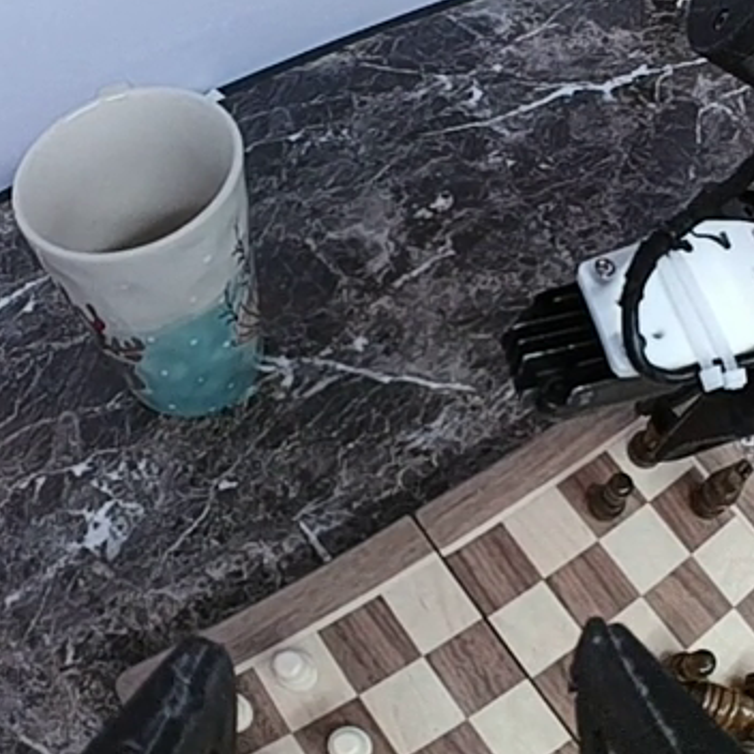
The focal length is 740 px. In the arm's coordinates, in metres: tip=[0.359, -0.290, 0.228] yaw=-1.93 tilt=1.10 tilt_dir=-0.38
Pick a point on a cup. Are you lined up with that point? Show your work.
Cup: pixel (129, 193)
Where the gripper would land if lowered straight down: (391, 740)
Gap right in the picture ≈ -0.117 m
Gap up in the picture ≈ 0.212 m
Picture right, in the arm's axes = (cos(yaw), sin(yaw)) = (cos(-1.93), sin(-1.93)) = (-0.352, -0.936)
Picture up, in the arm's axes = (-sin(yaw), cos(yaw)) = (0.936, -0.352)
Move = gap right × picture right + gap up × picture up = -0.117 × (-0.352, -0.936) + 0.212 × (0.936, -0.352) = (0.240, 0.035) m
Target = tip + move = (0.359, -0.290) + (0.240, 0.035) = (0.599, -0.255) m
Length of the move = √(0.240² + 0.035²) = 0.243 m
Lined up (within 0.02 m)? 0.243 ≥ 0.02, so no
